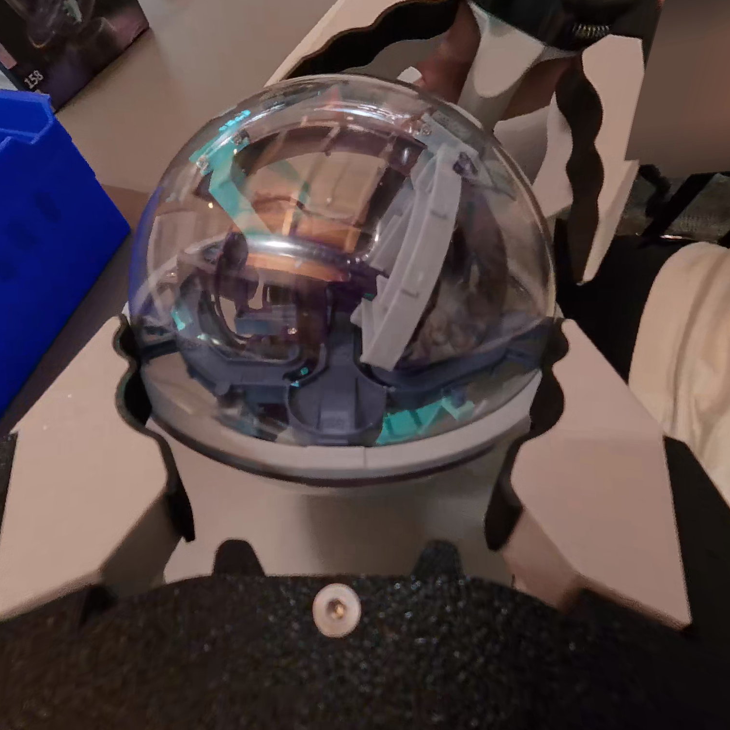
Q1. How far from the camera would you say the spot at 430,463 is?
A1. Roughly 10.9 centimetres.

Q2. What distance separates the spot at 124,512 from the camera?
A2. Roughly 6.4 centimetres.

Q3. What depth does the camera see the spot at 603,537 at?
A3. Roughly 6.7 centimetres.

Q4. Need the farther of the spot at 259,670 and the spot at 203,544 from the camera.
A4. The spot at 203,544.

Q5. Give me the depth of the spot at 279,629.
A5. Roughly 5.0 centimetres.

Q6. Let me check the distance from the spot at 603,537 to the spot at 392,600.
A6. Roughly 3.7 centimetres.

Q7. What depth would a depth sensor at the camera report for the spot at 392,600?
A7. Roughly 5.3 centimetres.

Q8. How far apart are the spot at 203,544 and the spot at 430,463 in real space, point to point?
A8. Roughly 15.7 centimetres.

